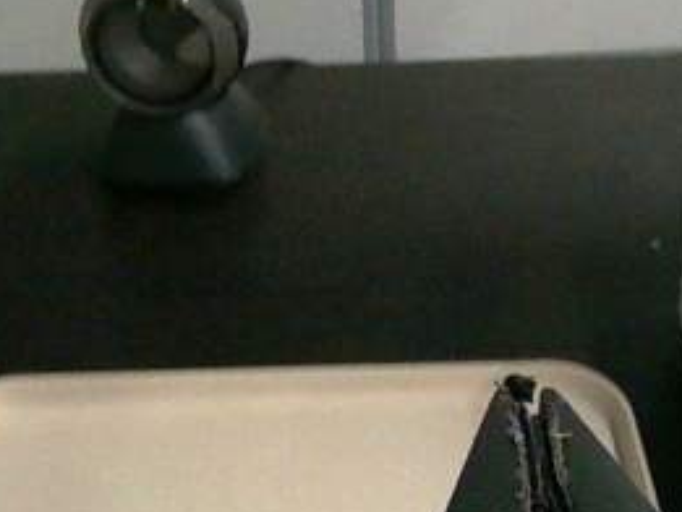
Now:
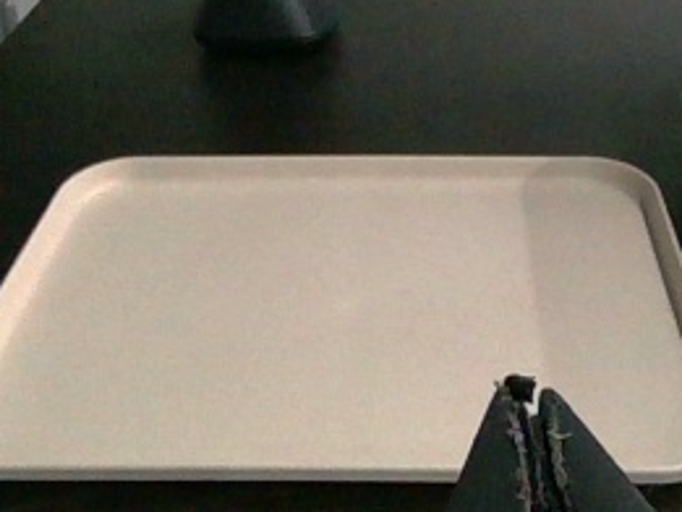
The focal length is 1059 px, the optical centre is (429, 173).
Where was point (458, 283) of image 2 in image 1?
out of view
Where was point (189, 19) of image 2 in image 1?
[92, 150]
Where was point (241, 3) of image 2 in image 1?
[148, 141]
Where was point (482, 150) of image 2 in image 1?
[426, 340]
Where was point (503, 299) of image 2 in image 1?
out of view
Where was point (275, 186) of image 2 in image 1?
[184, 406]
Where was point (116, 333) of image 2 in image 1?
out of view
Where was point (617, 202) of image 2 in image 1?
hidden
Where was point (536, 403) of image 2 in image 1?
on the gripper
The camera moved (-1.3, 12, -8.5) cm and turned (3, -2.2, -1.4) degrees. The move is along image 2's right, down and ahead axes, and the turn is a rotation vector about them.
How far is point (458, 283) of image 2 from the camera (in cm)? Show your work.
Match in image 1: out of view, so can't triangulate
Depth by eye ~ 47.9 cm
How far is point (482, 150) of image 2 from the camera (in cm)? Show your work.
Match in image 1: (426, 340)
Lens distortion: small
Without the rotation = (426, 340) rotated by (-3, 2.2, 1.4) degrees = (462, 398)
Parallax in y = 398 - 150 = 248 px
Pixels from centre = 398 - 173 = 225 px
Depth = (focal length * move down - pixels from centre * move ahead) / parallax = (1059 * 12 - 225 * (-8.5)) / 248 = (12708 - (-1912.5)) / 248 = 14620.5 / 248 = 59.0 cm
